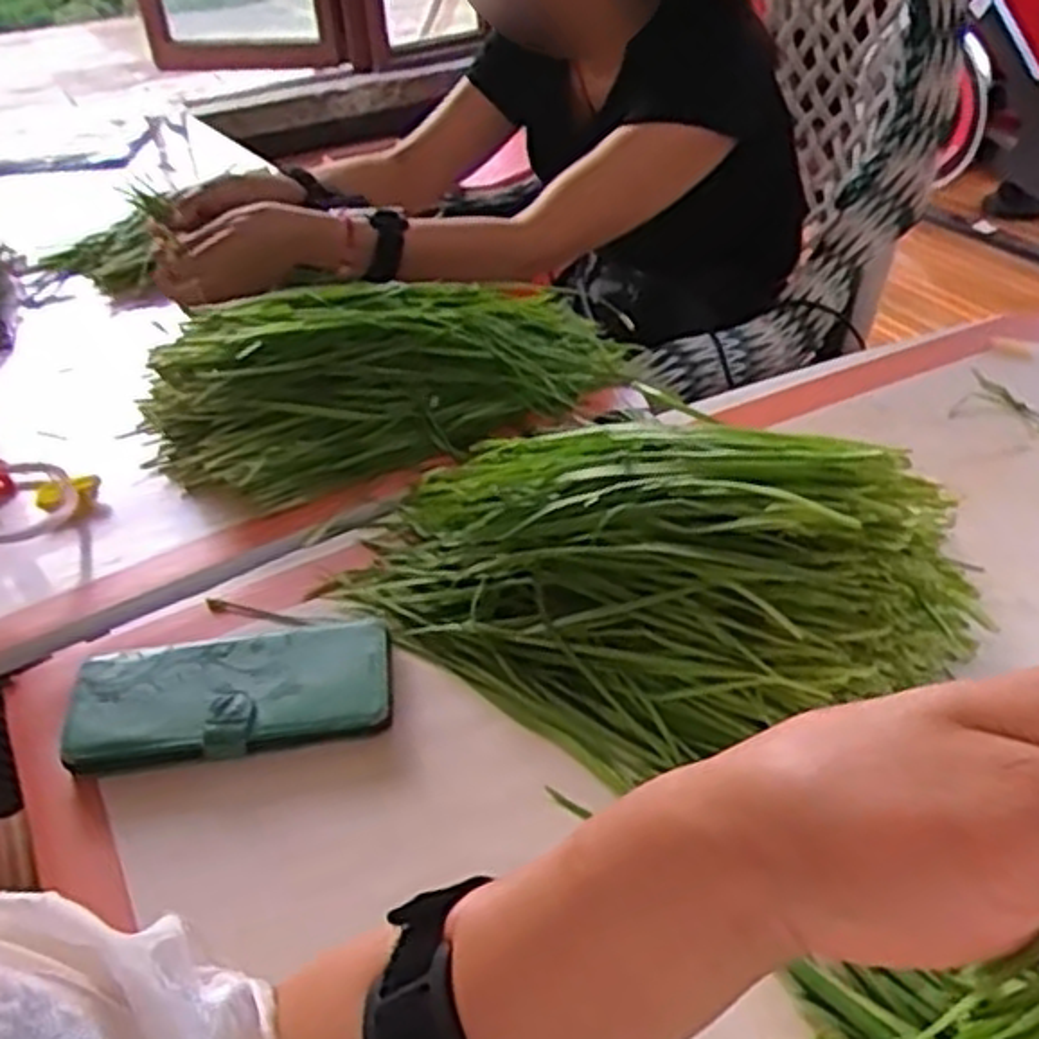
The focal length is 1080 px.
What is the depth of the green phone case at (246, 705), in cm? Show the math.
Edges: (63, 721), (391, 673)
Physical span ≈ 17.4 cm
Span in the image = √((391 − 63)² + (721 − 673)²) = 331 px
Distance from the camera = focal length × physical span / span in the image = 1080 × 17.4 / 331 = 56.8 cm
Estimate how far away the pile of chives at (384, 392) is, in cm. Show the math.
Edges: (155, 464), (623, 348)
Physical span ≈ 35.5 cm
Span in the image = √((623 − 155)² + (464 − 348)²) = 482 px
Distance from the camera = focal length × physical span / span in the image = 1080 × 35.5 / 482 = 79.5 cm
